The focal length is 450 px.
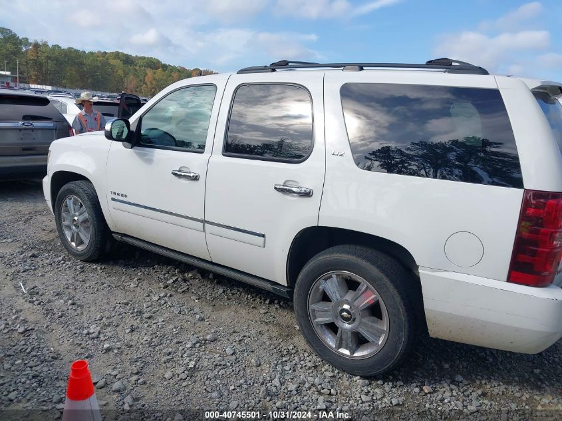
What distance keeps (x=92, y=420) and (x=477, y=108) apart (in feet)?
8.27

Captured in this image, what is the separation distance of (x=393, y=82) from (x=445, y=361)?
1.93m

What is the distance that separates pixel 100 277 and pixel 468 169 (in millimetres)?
3406

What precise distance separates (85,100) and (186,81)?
14.3 ft

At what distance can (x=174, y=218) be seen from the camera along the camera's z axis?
3.69 m

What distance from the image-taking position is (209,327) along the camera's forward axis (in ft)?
11.3

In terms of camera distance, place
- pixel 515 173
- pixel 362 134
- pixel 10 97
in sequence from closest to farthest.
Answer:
pixel 515 173 → pixel 362 134 → pixel 10 97

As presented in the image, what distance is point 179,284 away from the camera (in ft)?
13.7

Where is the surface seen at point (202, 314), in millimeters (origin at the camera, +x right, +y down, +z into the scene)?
(-634, 844, 3637)

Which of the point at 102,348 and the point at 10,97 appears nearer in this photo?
the point at 102,348

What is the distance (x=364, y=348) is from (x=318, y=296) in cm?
44

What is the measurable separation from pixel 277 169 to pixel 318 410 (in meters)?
1.53

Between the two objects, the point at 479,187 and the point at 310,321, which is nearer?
the point at 479,187

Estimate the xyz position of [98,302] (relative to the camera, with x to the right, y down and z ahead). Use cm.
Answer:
(-152, 77, 376)

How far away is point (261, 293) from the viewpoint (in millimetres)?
4090

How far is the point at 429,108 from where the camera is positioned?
8.63 feet

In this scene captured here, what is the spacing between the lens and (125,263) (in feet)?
15.2

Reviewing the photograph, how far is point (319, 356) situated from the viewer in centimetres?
306

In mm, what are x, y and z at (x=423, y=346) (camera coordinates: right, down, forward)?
(1049, 1000, 3301)

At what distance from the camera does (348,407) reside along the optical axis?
2.64 m

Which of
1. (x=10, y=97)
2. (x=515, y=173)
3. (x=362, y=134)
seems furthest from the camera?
(x=10, y=97)

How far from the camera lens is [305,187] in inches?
115

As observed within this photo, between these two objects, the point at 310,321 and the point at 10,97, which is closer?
the point at 310,321
